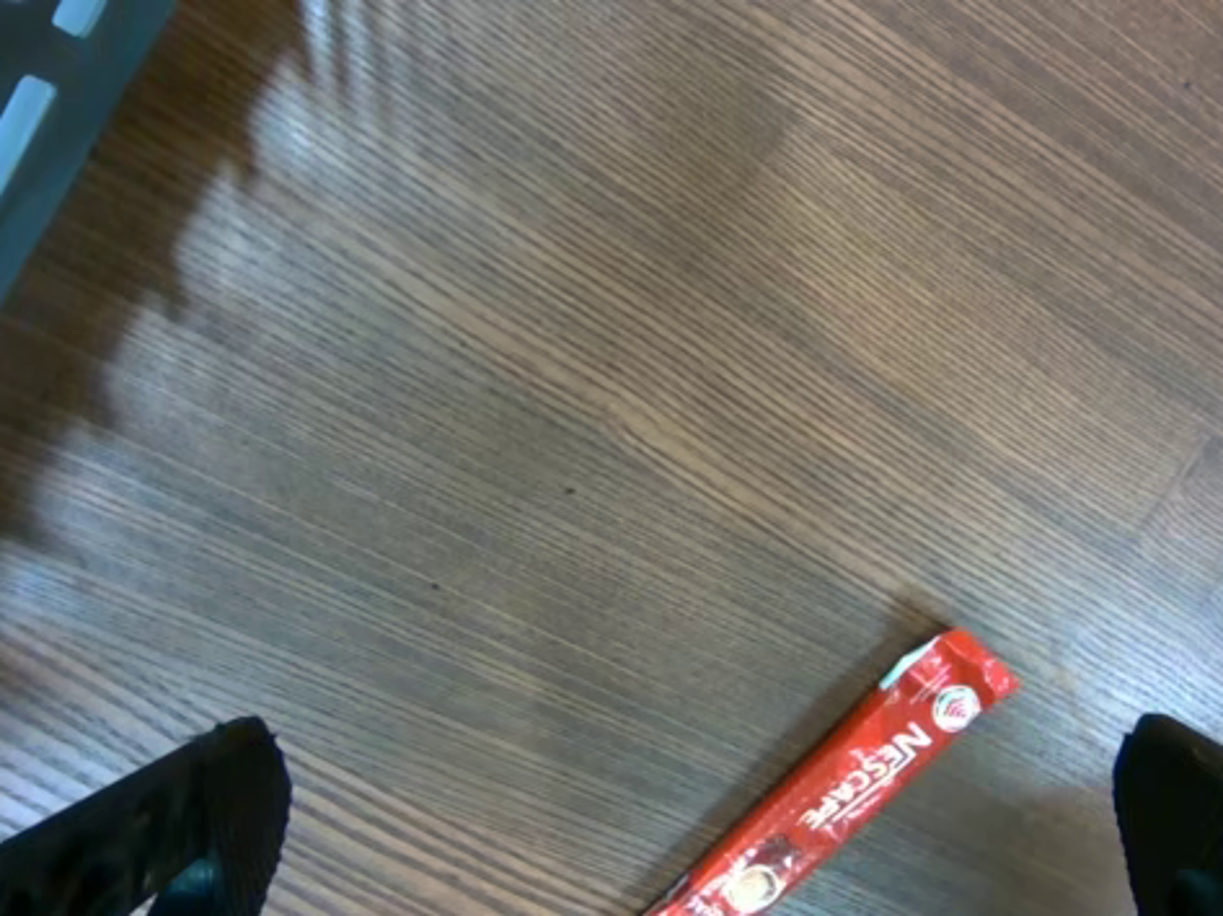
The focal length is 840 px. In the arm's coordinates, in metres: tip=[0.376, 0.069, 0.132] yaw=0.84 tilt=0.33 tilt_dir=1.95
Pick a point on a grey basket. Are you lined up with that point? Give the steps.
Grey basket: pixel (6, 73)
Going straight down, the gripper lands at: (625, 503)
Gap right in the picture ≈ -0.109 m
Gap up in the picture ≈ 0.090 m
Picture right, in the arm's axes = (cos(yaw), sin(yaw)) = (cos(0.84), sin(0.84)) = (0.667, 0.745)
Picture up, in the arm's axes = (-sin(yaw), cos(yaw)) = (-0.745, 0.667)
Move = gap right × picture right + gap up × picture up = -0.109 × (0.667, 0.745) + 0.090 × (-0.745, 0.667) = (-0.140, -0.021) m
Target = tip + move = (0.376, 0.069) + (-0.140, -0.021) = (0.236, 0.048) m
Distance to move = √((-0.140)² + (-0.021)²) = 0.142 m
Lined up (within 0.02 m)? 0.142 ≥ 0.02, so no
